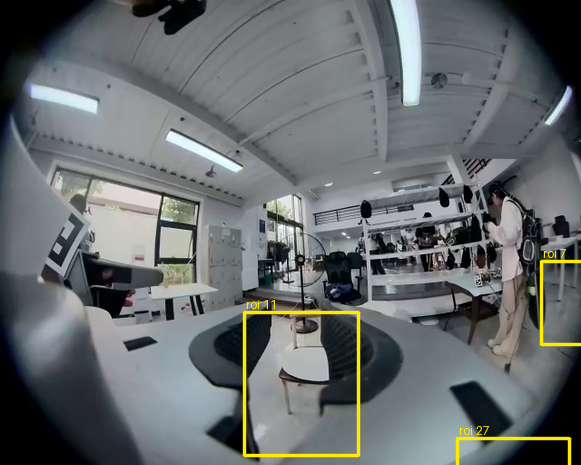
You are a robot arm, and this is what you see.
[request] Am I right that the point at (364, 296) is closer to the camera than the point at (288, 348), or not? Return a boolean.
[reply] False
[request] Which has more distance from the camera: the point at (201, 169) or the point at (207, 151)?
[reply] point at (201, 169)
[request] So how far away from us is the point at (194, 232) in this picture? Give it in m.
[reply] 3.15
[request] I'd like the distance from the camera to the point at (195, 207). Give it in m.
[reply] 3.21
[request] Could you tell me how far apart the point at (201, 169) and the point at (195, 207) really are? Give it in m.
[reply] 1.23
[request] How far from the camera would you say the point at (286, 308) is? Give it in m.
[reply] 2.56
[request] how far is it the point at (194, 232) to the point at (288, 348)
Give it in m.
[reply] 3.42
